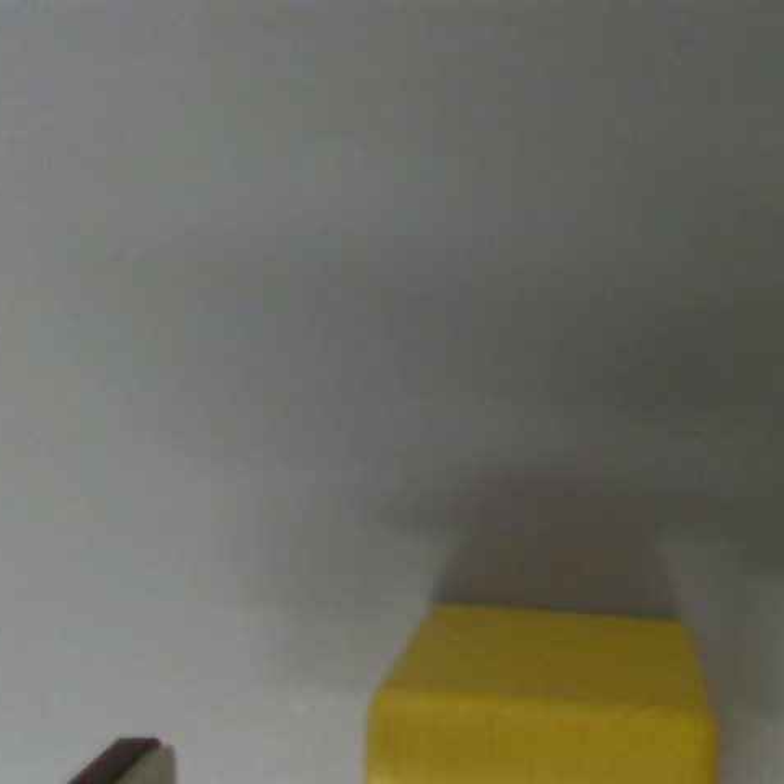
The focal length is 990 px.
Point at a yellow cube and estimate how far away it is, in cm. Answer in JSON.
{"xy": [500, 694], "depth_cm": 13.0}
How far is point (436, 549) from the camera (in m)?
0.168
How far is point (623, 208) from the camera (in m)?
0.160
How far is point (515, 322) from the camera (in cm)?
16.3
